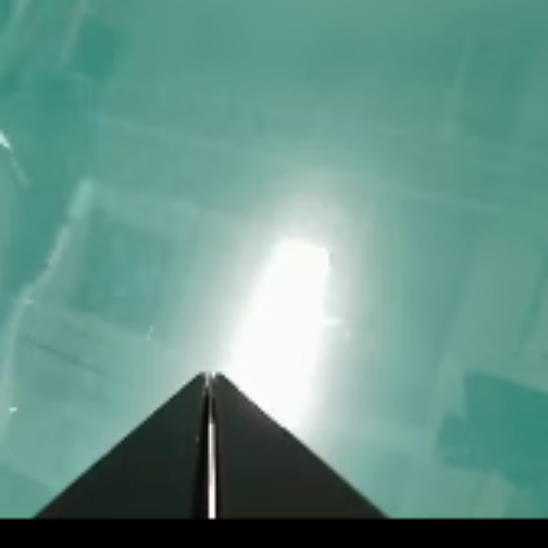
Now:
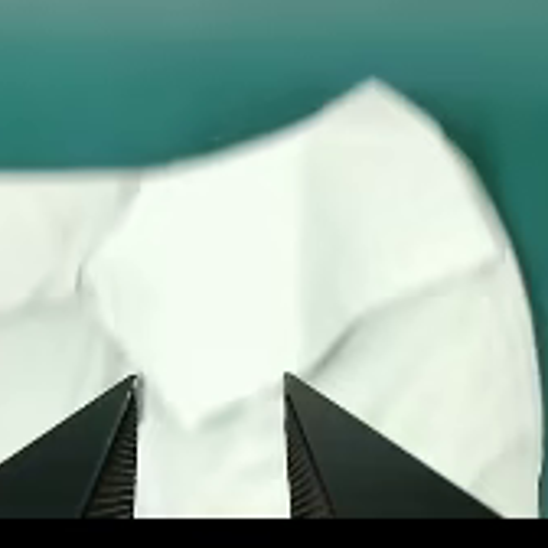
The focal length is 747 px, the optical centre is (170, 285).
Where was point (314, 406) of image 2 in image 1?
on the gripper
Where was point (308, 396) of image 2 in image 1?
on the gripper
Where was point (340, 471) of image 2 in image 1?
on the gripper
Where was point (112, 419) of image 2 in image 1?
on the gripper
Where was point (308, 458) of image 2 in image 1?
on the gripper
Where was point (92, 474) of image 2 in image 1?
on the gripper
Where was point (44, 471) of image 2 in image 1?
on the gripper
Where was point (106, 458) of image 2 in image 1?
on the gripper
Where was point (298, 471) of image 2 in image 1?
on the gripper
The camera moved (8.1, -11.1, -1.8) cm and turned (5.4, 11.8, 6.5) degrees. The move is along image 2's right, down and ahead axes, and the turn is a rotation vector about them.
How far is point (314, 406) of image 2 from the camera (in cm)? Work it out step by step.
Same point in image 1: it moves with the camera, so can't triangulate
Estimated depth: about 15.1 cm
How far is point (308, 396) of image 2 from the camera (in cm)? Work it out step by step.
Same point in image 1: it moves with the camera, so can't triangulate
Estimated depth: about 15.8 cm
